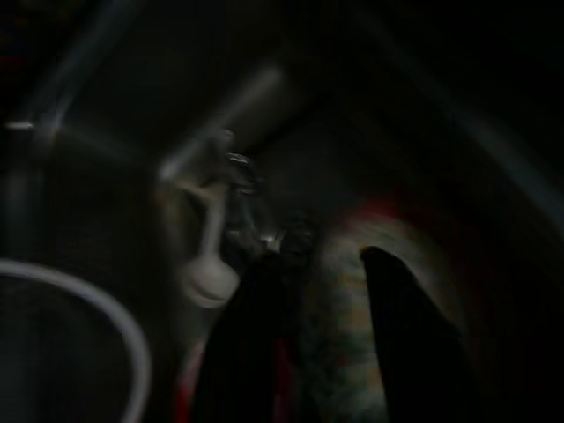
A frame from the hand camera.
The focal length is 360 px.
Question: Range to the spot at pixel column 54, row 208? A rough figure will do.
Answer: 38 centimetres

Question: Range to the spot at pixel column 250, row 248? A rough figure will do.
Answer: 41 centimetres

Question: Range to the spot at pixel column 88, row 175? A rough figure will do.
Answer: 43 centimetres

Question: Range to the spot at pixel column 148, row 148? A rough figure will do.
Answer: 50 centimetres

